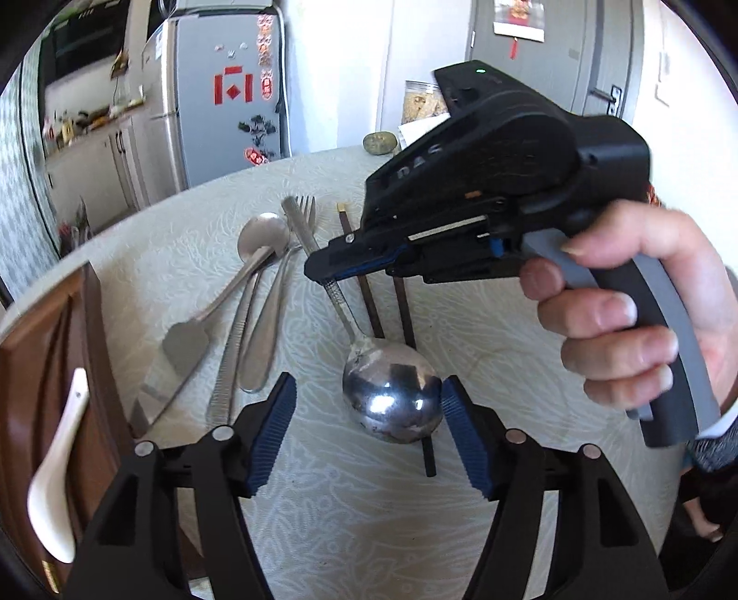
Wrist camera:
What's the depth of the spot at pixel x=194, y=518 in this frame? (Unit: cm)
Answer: 8.6 centimetres
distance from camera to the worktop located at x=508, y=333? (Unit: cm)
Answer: 18.2 centimetres
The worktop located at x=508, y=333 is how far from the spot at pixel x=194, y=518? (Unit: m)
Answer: 0.220 metres
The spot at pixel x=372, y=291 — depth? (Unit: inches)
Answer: 7.9 inches
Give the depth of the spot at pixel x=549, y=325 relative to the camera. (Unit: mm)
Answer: 90 millimetres
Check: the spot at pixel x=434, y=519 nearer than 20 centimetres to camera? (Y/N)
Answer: Y
